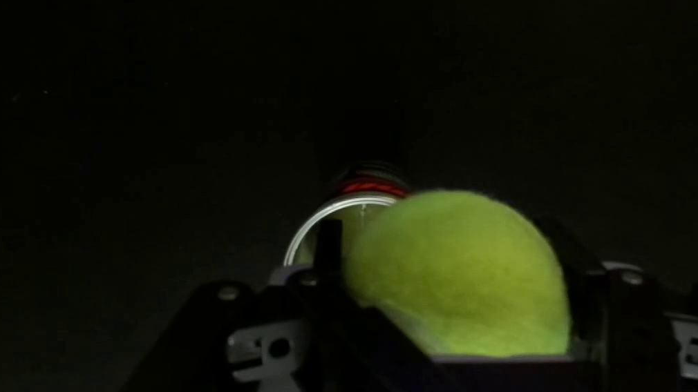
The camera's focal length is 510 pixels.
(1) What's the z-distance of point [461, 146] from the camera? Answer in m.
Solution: 0.428
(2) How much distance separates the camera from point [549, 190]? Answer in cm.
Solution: 43.0
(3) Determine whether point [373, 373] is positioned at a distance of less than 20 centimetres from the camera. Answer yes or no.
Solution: yes
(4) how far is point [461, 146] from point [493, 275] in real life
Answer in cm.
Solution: 31.1
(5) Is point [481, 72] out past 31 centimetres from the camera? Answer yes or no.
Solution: yes
